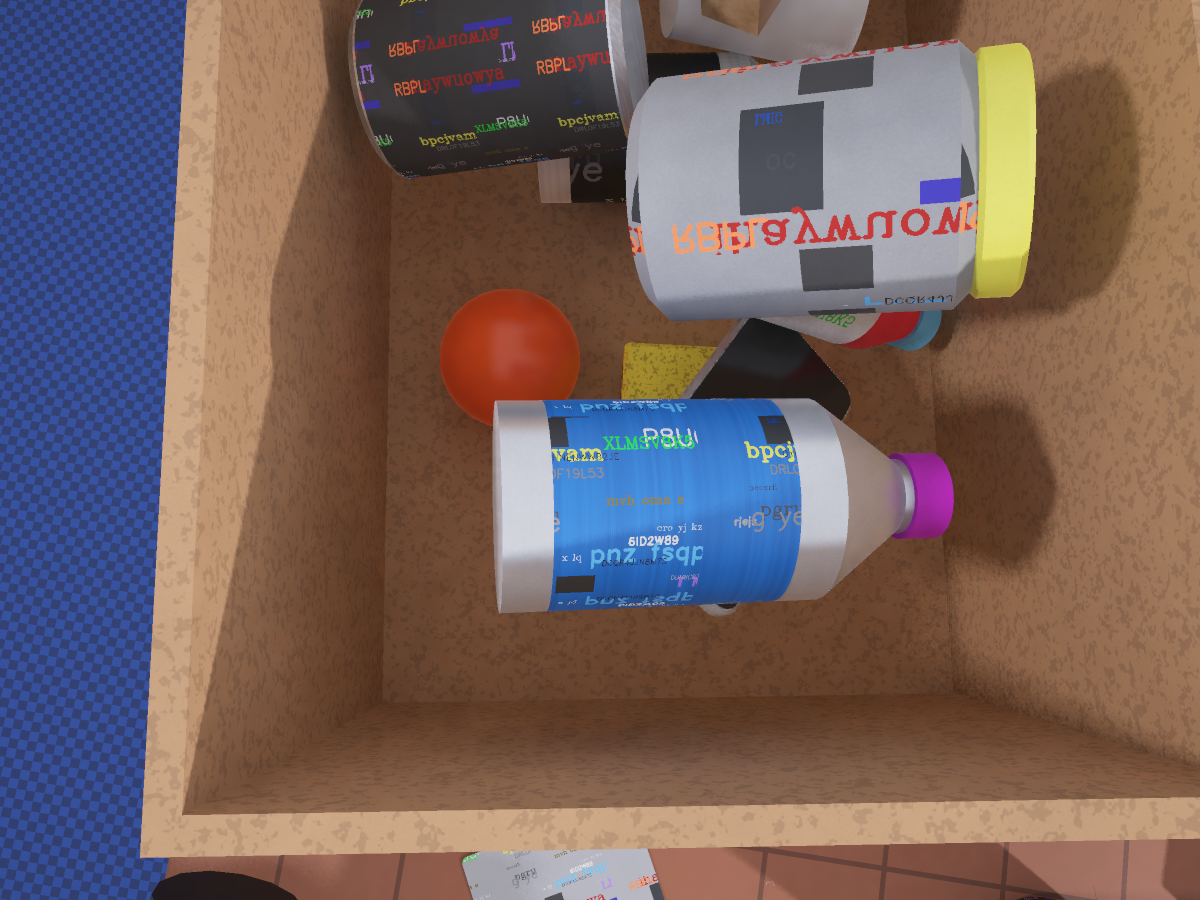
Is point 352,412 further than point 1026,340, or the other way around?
point 352,412

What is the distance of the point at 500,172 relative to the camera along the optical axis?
1.586 feet

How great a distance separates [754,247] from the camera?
285mm

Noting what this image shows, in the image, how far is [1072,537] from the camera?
0.332 metres

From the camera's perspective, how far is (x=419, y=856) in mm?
436

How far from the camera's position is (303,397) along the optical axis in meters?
0.329

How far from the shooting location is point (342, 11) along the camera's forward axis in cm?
39.0

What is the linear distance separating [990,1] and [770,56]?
0.095m

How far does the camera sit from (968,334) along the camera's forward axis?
42.1cm

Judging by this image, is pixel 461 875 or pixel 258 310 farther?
pixel 461 875

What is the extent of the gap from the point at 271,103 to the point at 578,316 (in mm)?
202

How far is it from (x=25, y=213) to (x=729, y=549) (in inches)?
60.39

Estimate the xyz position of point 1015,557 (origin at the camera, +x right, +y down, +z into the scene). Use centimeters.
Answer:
(17.3, 4.5, 37.8)

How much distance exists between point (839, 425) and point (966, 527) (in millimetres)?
169

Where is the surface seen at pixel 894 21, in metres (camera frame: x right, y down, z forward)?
(0.161, -0.235, 0.497)

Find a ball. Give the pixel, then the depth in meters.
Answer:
(508,352), 0.401 meters

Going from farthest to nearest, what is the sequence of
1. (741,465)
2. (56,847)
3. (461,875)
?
(56,847)
(461,875)
(741,465)

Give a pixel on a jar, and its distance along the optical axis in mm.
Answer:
[835,183], 270 mm

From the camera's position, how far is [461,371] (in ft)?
1.341
